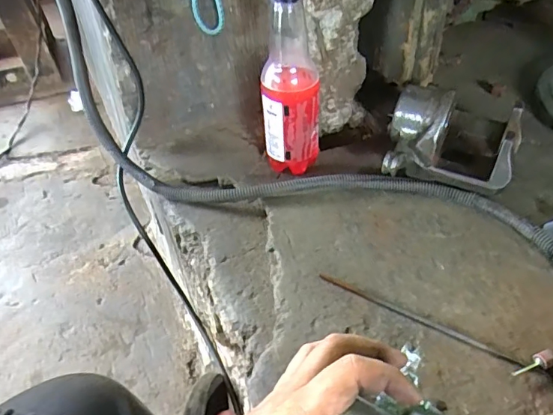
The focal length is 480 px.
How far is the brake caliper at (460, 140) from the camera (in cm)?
48.4
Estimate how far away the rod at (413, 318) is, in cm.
38.1
